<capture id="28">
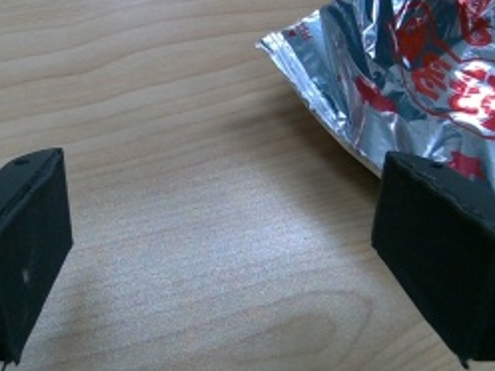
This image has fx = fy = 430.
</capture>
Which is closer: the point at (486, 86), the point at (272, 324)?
the point at (272, 324)
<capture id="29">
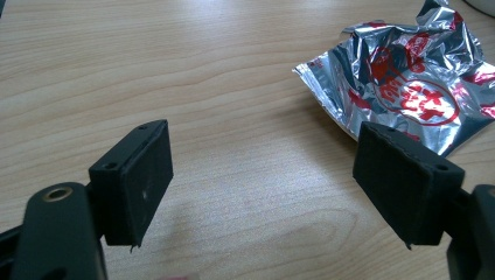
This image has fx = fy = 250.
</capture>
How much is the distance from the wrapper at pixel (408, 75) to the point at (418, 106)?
2.8cm
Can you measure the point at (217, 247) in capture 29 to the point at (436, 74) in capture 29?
18.7cm
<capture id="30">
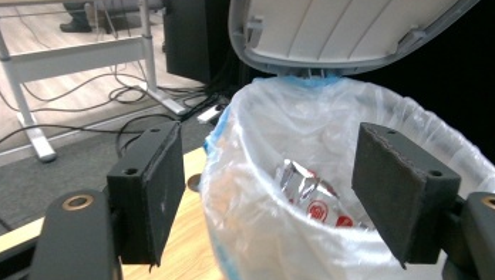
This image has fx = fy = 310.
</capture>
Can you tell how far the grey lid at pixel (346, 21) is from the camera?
26.9cm
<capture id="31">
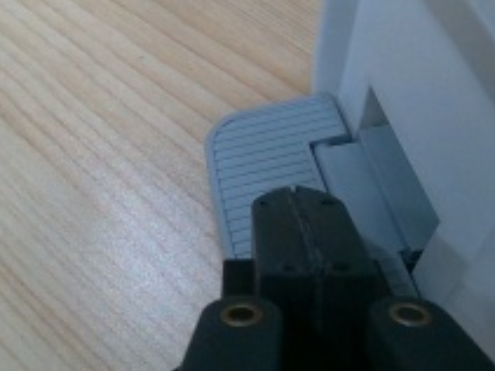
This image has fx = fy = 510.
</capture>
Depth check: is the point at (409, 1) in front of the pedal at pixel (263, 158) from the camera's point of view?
yes
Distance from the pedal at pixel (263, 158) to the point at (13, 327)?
7.2cm
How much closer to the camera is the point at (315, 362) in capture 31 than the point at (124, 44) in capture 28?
9.2cm
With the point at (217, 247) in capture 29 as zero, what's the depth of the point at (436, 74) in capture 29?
6.3cm
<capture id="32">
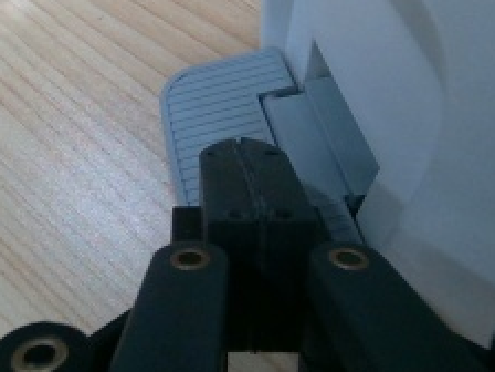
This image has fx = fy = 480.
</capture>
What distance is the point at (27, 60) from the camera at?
15.3cm
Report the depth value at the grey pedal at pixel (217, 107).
11.6cm
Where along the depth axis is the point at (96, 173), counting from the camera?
13.1cm
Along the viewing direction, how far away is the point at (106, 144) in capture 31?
15.1cm
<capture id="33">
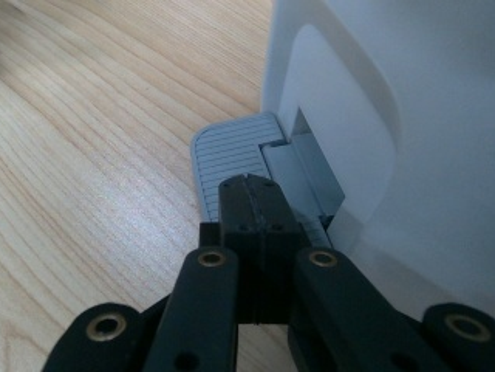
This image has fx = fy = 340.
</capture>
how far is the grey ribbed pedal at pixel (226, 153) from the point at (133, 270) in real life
5.5cm
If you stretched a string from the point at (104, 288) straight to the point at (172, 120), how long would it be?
8.4cm
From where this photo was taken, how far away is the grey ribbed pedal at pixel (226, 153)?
13.1cm
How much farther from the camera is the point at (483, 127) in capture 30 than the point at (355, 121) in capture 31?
61.1cm
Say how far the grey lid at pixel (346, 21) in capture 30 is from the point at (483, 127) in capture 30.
68.6cm
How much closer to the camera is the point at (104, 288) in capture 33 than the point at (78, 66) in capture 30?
162.4cm
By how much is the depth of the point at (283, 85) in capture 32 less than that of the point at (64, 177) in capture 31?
2.2cm
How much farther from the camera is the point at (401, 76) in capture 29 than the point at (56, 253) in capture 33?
6.3cm
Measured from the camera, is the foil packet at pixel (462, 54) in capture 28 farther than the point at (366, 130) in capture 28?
yes
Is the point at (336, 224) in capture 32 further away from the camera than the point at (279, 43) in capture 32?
no
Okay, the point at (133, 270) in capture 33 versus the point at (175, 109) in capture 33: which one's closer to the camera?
the point at (133, 270) in capture 33
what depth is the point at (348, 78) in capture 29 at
15.6cm
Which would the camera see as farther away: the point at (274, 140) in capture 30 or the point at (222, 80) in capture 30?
the point at (222, 80) in capture 30
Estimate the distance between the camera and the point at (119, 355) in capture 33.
4.7cm
